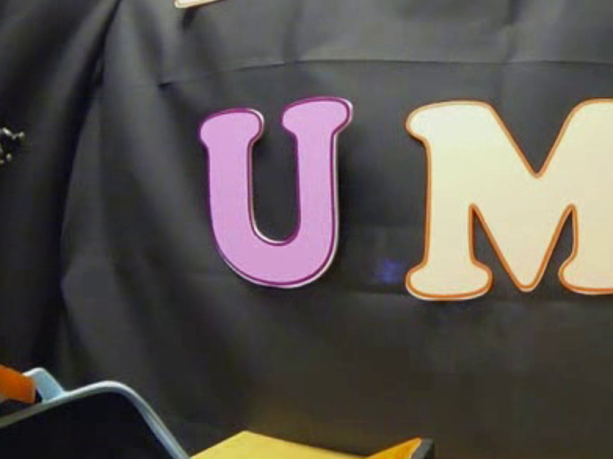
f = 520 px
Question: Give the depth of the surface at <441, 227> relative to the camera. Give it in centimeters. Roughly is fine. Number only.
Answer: 68

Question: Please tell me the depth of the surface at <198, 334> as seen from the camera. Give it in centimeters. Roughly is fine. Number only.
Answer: 88

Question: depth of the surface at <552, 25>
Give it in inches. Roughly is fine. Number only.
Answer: 26

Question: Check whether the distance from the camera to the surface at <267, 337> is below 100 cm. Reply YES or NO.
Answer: YES

